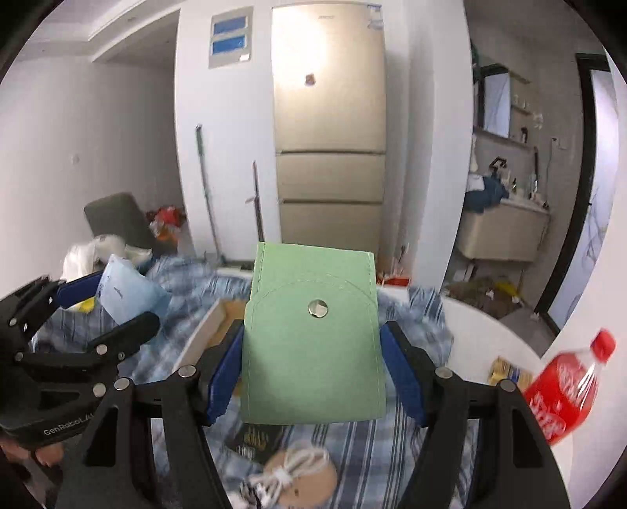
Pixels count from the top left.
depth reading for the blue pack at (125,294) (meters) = 0.13
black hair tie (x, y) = Not found.
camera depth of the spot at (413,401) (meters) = 0.07
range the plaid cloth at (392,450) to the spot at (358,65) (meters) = 1.27
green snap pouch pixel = (314,352)
